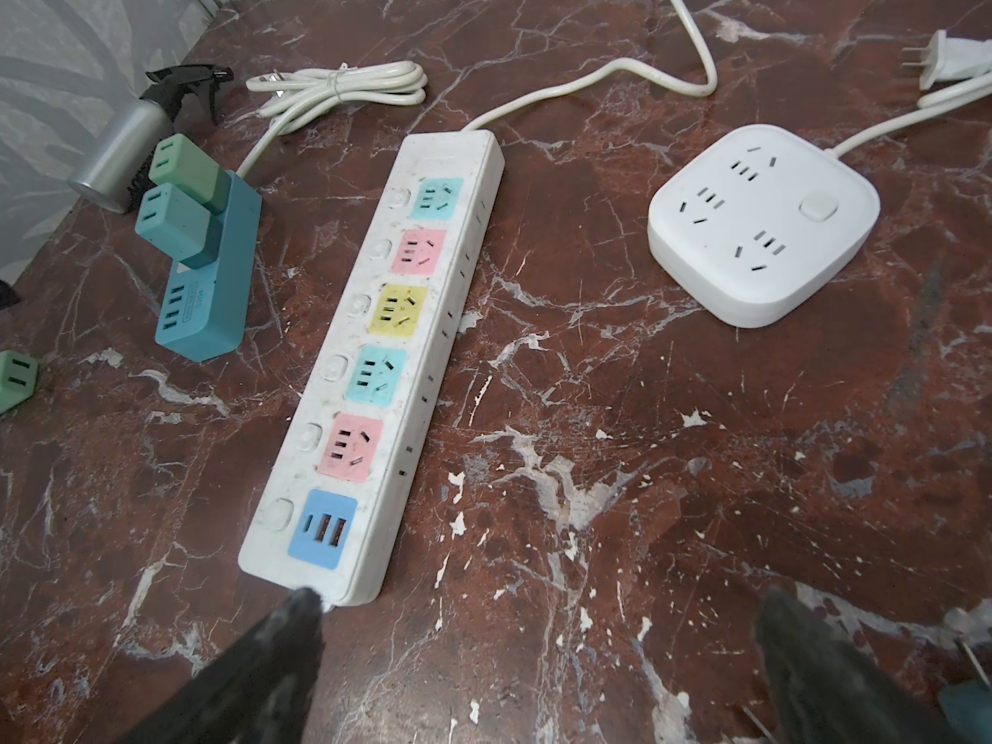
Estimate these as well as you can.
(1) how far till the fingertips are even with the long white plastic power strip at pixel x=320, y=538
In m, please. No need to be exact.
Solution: Around 0.11 m to go.
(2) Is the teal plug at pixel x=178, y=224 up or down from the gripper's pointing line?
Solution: In the tool frame, the vertical direction toward the teal plug at pixel x=178, y=224 is up.
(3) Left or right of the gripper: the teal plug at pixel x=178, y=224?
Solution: It's left for the teal plug at pixel x=178, y=224.
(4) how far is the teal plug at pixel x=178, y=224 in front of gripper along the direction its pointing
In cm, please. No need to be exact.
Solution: 27 cm more.
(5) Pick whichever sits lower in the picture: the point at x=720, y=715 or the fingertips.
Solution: In the picture, the point at x=720, y=715 appears lower than the fingertips.
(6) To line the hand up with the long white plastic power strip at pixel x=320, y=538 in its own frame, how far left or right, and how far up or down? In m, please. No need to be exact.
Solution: Go 0.11 m to the left and 0.10 m down.
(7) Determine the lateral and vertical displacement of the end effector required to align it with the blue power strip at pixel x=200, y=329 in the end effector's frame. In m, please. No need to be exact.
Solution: The in-plane displacement from the gripper axis to the blue power strip at pixel x=200, y=329 amounts to 0.24 m to the left and 0.04 m down.
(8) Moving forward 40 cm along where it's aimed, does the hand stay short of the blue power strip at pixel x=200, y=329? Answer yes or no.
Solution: no
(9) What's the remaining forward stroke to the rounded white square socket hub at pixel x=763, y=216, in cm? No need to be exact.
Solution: Looks like 18 cm.
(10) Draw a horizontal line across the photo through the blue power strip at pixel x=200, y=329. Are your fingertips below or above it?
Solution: In the photo, the fingertips are below the blue power strip at pixel x=200, y=329.
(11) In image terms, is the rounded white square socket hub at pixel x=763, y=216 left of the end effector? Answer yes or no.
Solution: no
